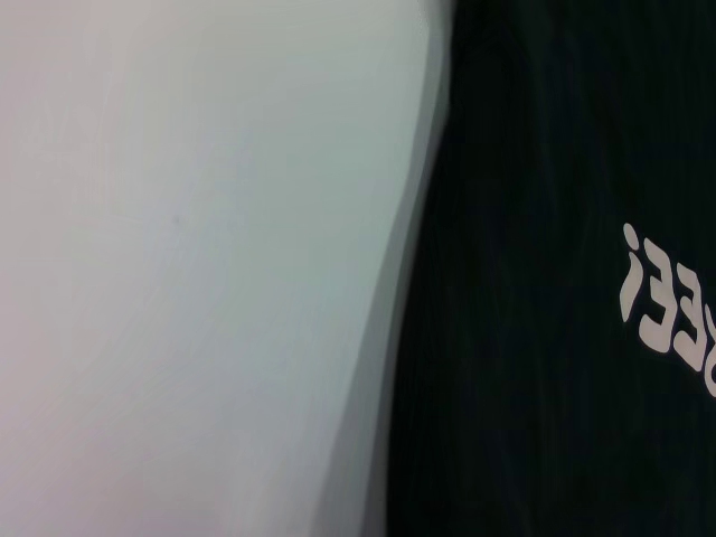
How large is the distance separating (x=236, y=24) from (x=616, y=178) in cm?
21.3

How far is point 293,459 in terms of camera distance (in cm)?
17.0

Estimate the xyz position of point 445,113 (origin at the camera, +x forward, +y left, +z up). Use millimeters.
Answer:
(235, -33, 55)

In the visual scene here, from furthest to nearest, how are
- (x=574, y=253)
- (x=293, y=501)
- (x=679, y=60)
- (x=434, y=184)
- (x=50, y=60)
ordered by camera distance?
(x=679, y=60), (x=574, y=253), (x=434, y=184), (x=293, y=501), (x=50, y=60)

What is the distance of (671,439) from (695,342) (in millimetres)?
63

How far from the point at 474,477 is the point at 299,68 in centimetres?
13.4

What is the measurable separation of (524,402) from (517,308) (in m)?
0.032

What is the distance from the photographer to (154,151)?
153 mm

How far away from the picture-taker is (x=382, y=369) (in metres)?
0.196

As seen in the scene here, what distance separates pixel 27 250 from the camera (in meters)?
0.131

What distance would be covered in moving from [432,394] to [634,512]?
0.449 feet

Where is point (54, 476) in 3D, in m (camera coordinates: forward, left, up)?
(0.129, 0.056, -0.038)

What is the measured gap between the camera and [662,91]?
0.377 m

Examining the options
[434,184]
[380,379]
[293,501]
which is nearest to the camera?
[293,501]

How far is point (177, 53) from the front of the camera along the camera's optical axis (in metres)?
0.161

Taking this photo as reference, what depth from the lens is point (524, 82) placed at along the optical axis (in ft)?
0.761

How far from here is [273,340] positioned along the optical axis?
17.0 cm

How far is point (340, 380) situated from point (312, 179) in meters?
0.055

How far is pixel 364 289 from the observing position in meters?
0.195

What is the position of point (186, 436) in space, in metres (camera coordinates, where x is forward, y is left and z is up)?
(0.150, 0.036, -0.036)

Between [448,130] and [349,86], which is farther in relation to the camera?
[448,130]

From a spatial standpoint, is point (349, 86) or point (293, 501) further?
point (349, 86)

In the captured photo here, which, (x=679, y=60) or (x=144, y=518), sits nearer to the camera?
(x=144, y=518)
